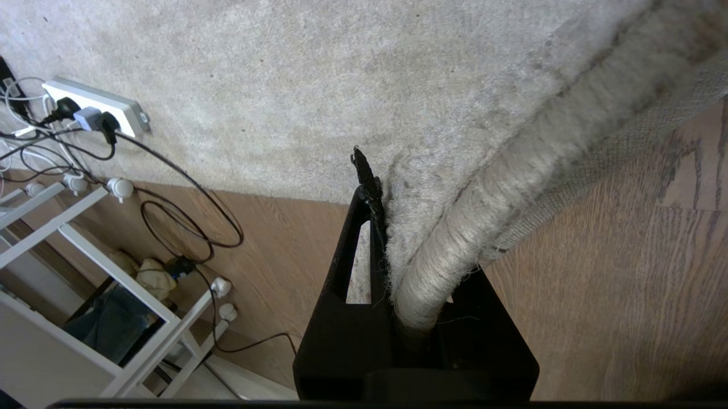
Along the camera's viewing axis, the power strip @ <95, 101> is six hundred twenty-one millimetres out.
The surface at <457, 72> sits three hundred forty-nine millimetres from the camera.
The image puts the surface at <219, 124> at a depth of five hundred fifty-nine millimetres.
The distance between the camera and the surface at <185, 212> comes out to eight hundred thirty-eight millimetres.
The surface at <75, 330> appears at a camera distance of one thousand one hundred ninety-seven millimetres.
